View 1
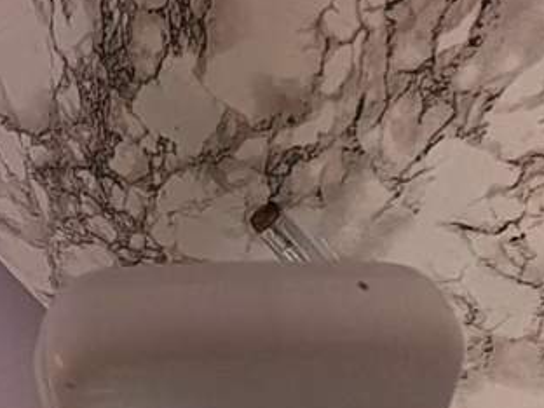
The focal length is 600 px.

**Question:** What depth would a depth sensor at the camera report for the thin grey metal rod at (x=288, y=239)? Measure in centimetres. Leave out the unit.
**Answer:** 28.3

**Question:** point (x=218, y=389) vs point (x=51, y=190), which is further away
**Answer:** point (x=51, y=190)

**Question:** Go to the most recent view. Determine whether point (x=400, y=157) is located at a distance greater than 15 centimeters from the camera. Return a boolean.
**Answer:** True

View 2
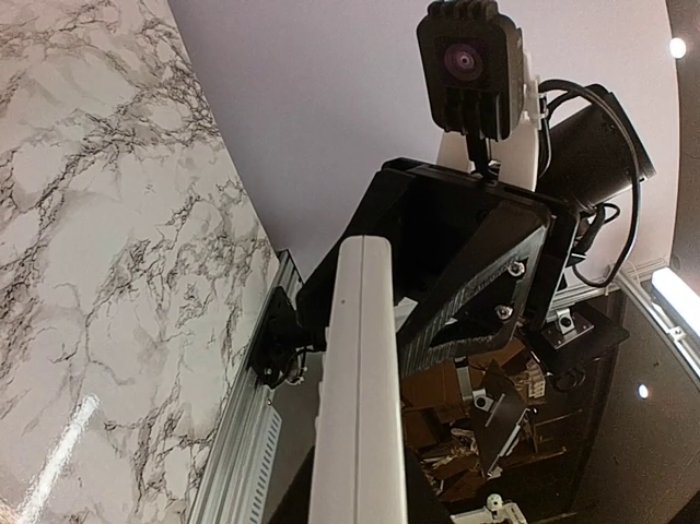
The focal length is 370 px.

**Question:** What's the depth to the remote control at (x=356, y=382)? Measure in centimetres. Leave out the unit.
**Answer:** 7.4

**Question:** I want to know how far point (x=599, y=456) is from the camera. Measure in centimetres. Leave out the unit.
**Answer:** 332.6

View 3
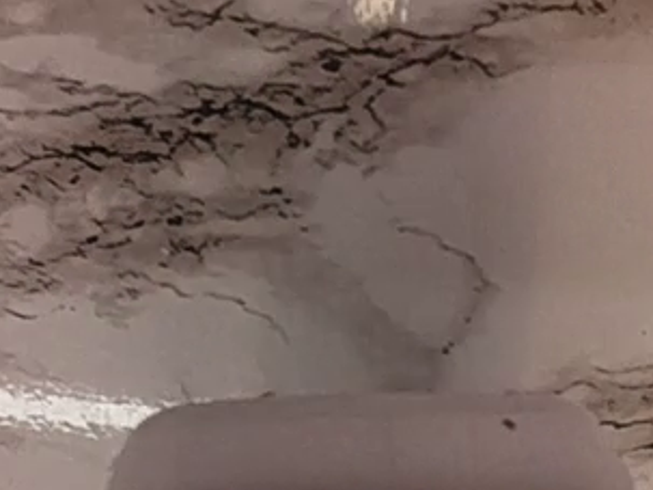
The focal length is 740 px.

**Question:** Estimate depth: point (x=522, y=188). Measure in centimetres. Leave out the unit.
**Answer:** 14.4

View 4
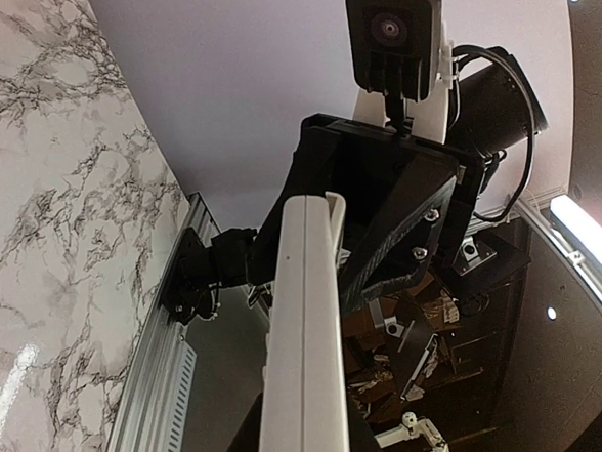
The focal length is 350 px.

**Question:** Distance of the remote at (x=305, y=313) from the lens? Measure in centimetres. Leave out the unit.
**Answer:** 7.9

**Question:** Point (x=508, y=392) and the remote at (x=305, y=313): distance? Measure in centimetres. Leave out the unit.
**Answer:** 505.1

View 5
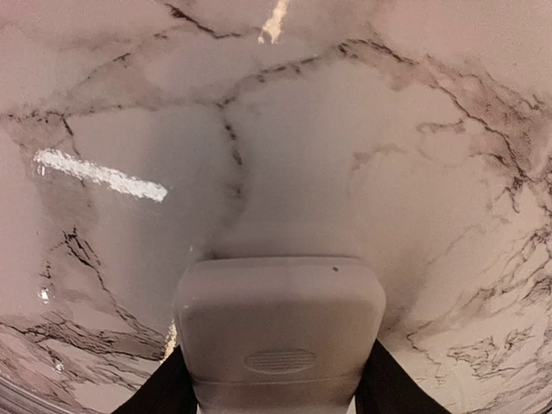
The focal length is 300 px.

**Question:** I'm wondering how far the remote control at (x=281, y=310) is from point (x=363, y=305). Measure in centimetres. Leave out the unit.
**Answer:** 2.0

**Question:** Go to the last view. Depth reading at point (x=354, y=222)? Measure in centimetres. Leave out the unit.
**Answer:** 7.5

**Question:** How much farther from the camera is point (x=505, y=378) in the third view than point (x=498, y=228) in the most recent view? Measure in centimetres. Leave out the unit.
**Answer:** 7.4

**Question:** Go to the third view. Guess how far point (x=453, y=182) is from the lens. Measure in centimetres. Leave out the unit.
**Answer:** 14.5

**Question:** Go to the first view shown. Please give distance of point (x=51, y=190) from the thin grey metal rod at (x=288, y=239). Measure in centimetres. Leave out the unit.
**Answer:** 21.2

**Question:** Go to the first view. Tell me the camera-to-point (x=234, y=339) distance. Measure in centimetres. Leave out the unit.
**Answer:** 6.7

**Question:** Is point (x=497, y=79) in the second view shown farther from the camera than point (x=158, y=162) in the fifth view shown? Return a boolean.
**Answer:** True

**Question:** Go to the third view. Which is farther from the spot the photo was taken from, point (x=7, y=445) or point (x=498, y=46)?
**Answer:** point (x=7, y=445)

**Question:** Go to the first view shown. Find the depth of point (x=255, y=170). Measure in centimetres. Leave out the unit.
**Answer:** 26.7

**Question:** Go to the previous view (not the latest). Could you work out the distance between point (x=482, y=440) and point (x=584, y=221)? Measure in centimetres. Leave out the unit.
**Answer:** 496.3

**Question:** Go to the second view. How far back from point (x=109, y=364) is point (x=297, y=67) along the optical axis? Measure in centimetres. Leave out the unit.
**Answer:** 29.3

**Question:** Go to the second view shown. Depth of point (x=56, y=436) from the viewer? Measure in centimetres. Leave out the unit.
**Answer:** 19.1

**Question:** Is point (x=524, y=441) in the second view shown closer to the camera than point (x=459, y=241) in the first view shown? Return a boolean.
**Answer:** False

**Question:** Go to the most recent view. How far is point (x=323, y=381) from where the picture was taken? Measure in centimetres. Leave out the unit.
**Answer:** 7.6

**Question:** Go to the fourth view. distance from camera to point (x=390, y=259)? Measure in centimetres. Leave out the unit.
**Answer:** 16.4

